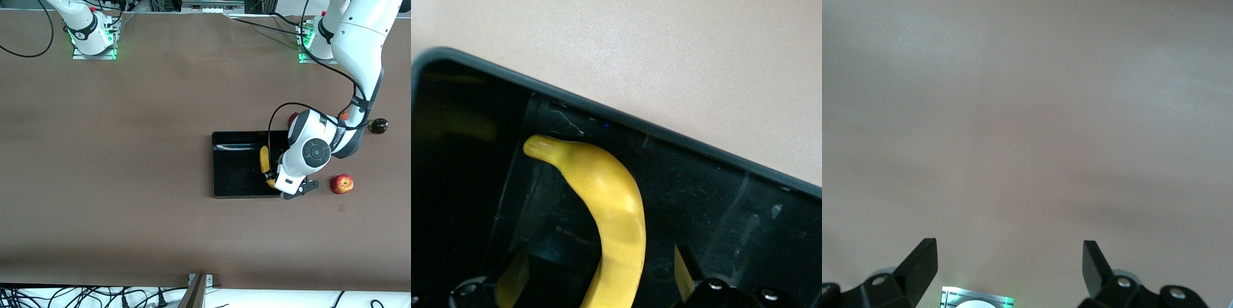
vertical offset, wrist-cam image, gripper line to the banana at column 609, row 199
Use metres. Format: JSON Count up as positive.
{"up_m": 0.037}
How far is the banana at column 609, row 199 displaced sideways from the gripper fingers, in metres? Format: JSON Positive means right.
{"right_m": 0.005}
